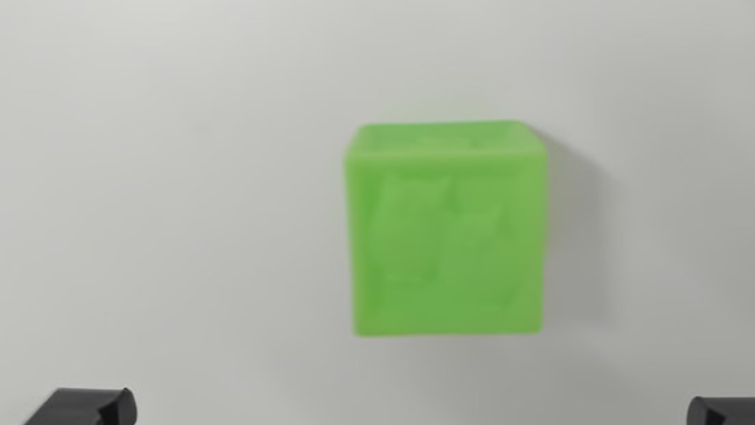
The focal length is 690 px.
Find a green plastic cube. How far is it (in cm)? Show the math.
Position in the image: (447, 197)
Endpoints: (349, 229), (544, 226)
Apparent span = √((544 - 349)² + (229 - 226)²) = 195 px
Actual span ≈ 5.3 cm
Distance = focal length · actual span / apparent span = 690 · 5.3 / 195 = 18.8 cm
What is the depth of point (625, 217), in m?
0.243
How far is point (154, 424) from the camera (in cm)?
26.5
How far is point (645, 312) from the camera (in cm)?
25.3
